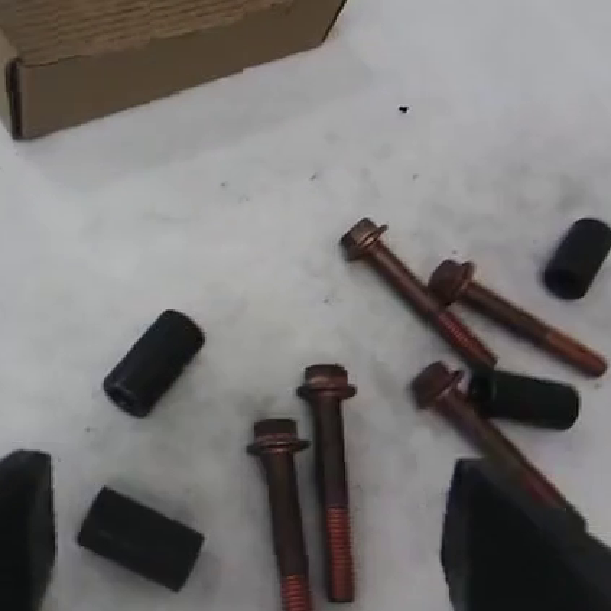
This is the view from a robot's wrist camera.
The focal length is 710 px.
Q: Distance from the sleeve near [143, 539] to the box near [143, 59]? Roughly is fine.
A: 7 inches
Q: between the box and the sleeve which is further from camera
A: the box
